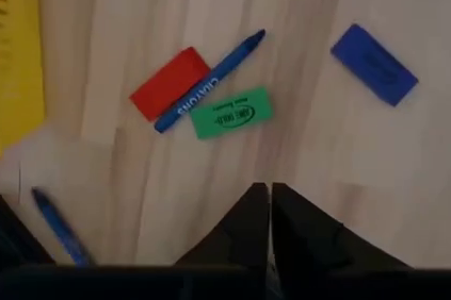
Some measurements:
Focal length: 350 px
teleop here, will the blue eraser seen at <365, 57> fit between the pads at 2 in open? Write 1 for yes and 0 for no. 1
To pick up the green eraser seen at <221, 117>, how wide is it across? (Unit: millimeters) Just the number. 19
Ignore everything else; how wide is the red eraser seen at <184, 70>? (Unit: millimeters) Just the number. 21
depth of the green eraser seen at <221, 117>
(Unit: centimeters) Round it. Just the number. 21
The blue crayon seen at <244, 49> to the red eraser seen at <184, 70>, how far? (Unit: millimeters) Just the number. 38
